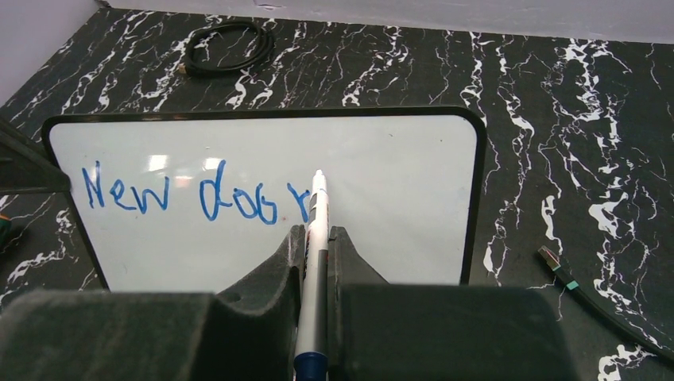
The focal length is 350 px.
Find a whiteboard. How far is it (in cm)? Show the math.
Location: (190, 200)
Edges: (74, 205), (470, 196)
Size in the image = √((470 - 74)² + (205 - 196)²) = 396 px
Real size ≈ 29.0 cm
Distance from the camera = focal length × real size / size in the image = 350 × 29.0 / 396 = 25.6 cm
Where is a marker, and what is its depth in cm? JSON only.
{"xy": [310, 365], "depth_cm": 8.2}
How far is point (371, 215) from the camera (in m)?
0.233
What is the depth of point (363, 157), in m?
0.216
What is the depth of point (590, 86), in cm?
43.8
